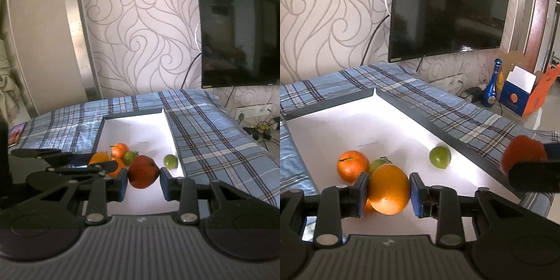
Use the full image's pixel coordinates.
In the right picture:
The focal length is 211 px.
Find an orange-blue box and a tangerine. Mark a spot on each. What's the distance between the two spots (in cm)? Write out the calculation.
Orange-blue box: pixel (528, 93), depth ≈ 108.8 cm
Tangerine: pixel (352, 166), depth ≈ 22.9 cm
Difference across the image ≈ 93.9 cm
Depth difference = 108.8 - 22.9 = 85.9 cm
Distance = sqrt(difference across the image^2 + depth difference^2) = sqrt(93.9^2 + 85.9^2) = 127.3 cm
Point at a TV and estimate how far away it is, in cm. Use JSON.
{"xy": [446, 3], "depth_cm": 68.2}
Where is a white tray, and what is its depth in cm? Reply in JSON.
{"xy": [334, 131], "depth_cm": 32.0}
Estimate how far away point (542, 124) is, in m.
1.750
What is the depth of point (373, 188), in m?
0.135
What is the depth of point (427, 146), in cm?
30.2
